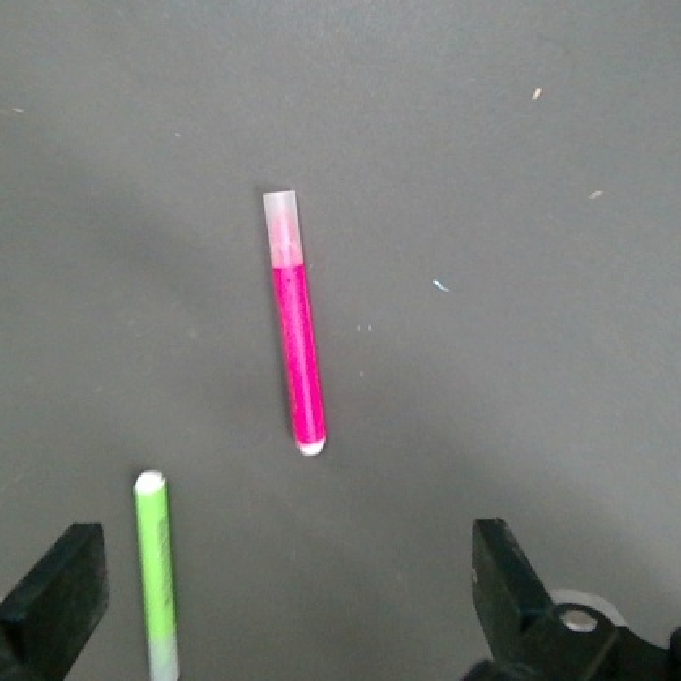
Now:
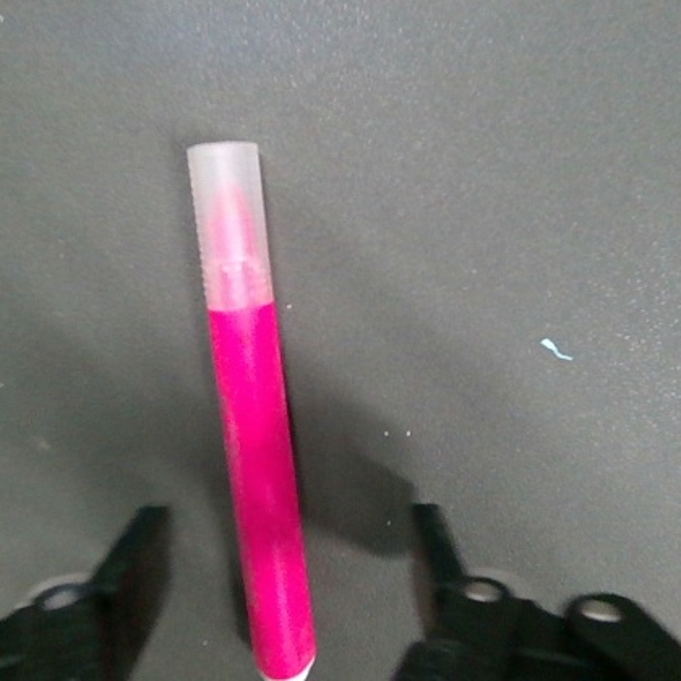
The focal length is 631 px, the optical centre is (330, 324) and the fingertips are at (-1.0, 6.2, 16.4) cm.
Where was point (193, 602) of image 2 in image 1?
[264, 414]
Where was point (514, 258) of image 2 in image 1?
[420, 242]
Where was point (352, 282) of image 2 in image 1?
[341, 254]
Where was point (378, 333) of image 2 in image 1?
[354, 278]
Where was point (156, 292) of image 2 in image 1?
[247, 258]
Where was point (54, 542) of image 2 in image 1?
[198, 384]
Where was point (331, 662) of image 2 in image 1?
[333, 447]
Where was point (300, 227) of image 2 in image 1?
[315, 227]
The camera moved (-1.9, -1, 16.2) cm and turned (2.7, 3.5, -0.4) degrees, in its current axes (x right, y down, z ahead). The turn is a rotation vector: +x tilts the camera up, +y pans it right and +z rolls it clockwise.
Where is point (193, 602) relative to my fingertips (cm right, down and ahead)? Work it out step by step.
Same point in image 1: (264, 414)
Lens distortion: small
Corrected for the turn = (264, 414) rotated by (-2.7, -3.5, 0.4) degrees = (223, 445)
Disparity in y = 445 − 602 = -157 px
Pixels from centre = 445 − 324 = 121 px
Depth = (focal length × move down − pixels from centre × move ahead) / disparity = (631 × (-1) − 121 × 16.2) / (-157) = (-631 − 1960.2) / (-157) = -2591.2 / (-157) = 16.5 cm
Right of the camera = (x − centre x) × depth / focal length = (193 − 330) × 16.5 / 631 = -3.6 cm
Down from the camera = (y − centre y) × depth / focal length = (602 − 324) × 16.5 / 631 = 7.3 cm
Offset = (right, down, depth) − fingertips = (-3.6, 7.3, 16.5) − (-1.0, 6.2, 16.4) = (-2.6, 1.1, 0.1) cm
Is that point where the fingertips would close? maybe
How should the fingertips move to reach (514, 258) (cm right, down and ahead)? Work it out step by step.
Same point in image 1: (420, 242)
Lens distortion: small
Corrected for the turn = (420, 242) rotated by (-2.7, -3.5, 0.4) degrees = (381, 273)
Disparity in x = 381 − 514 = -133 px
Pixels from centre = 381 − 330 = 51 px
Depth = (focal length × move right − pixels from centre × move ahead) / disparity = (631 × (-1.9) − 51 × 16.2) / (-133) = (-1198.9 − 826.2) / (-133) = -2025.1 / (-133) = 15.2 cm
Right of the camera = (x − centre x) × depth / focal length = (514 − 330) × 15.2 / 631 = 4.4 cm
Down from the camera = (y − centre y) × depth / focal length = (258 − 324) × 15.2 / 631 = -1.6 cm
Offset = (right, down, depth) − fingertips = (4.4, -1.6, 15.2) − (-1.0, 6.2, 16.4) = (5.4, -7.8, -1.2) cm
Is that point where the fingertips would close? no
